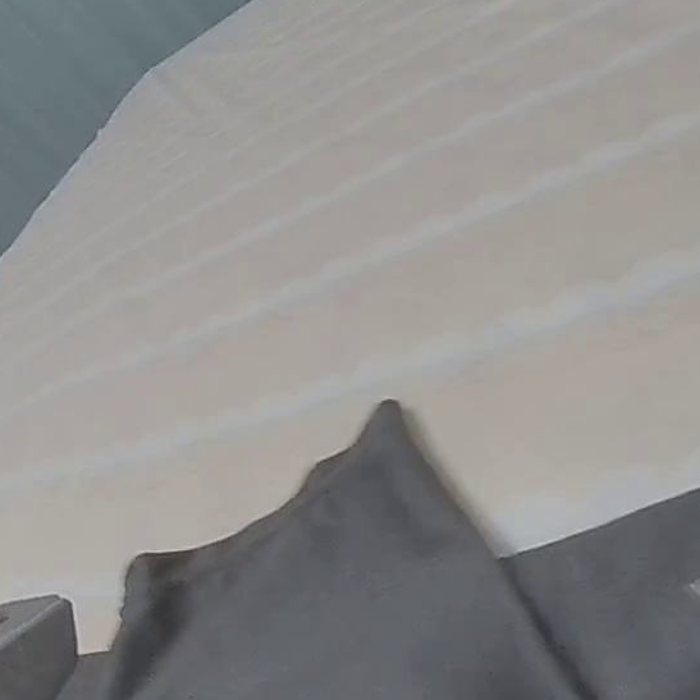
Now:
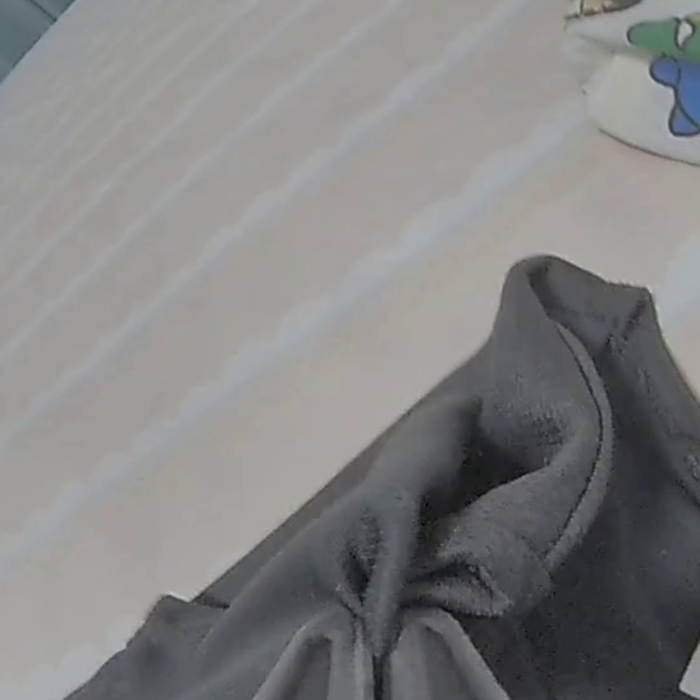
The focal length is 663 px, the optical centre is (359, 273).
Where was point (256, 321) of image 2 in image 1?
[396, 336]
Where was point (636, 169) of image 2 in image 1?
out of view
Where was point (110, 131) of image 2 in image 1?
[317, 102]
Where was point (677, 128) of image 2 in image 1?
out of view
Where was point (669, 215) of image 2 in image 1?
out of view
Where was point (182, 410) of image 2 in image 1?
[305, 392]
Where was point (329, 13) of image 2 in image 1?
[551, 53]
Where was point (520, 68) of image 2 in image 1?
out of view
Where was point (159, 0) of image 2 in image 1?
out of view
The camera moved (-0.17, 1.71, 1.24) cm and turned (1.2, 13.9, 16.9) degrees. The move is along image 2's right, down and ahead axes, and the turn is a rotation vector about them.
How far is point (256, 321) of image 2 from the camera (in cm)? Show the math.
Match in image 1: (396, 336)
Lens distortion: small
Without the rotation = (396, 336) rotated by (-1.2, -13.9, -16.9) degrees = (255, 361)
Disparity in y = 361 − 321 = 40 px
Pixels from centre = 361 − 273 = 88 px
Depth = (focal length × move down − pixels from centre × move ahead) / disparity = (663 × 1.71 − 88 × 1.24) / 40 = (1133.73 − 109.12) / 40 = 1024.61 / 40 = 25.6 cm
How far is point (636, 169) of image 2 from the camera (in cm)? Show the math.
Match in image 1: out of view, so can't triangulate
Depth by eye ≈ 18.9 cm
